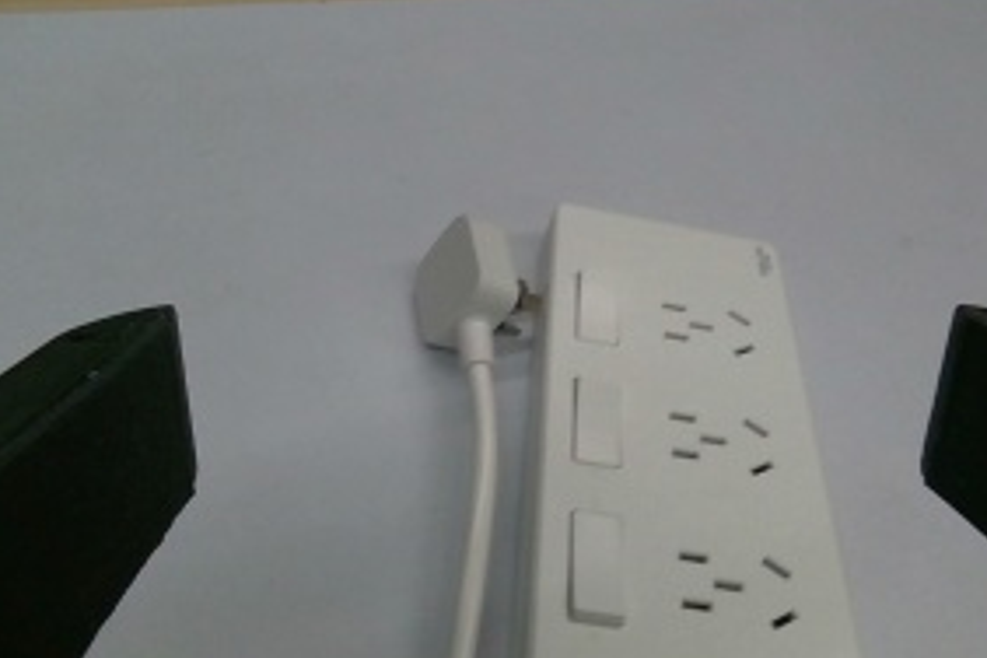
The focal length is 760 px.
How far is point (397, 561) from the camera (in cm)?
21.3
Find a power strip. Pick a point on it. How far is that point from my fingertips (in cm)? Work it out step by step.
Where the fingertips would meet: at (575, 339), depth: about 11.2 cm
Power strip: at (691, 638), depth: about 18.8 cm
Forward = object depth - fingertip depth = 18.8 - 11.2 = 7.6 cm
Right of the fingertips: about 3.6 cm
Down from the fingertips: about 7.6 cm
Straight-line distance = sqrt(forward^2 + right^2 + down^2) = sqrt(7.6^2 + 3.6^2 + 7.6^2) = 11.3 cm
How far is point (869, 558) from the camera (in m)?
0.24
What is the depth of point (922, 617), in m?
0.23
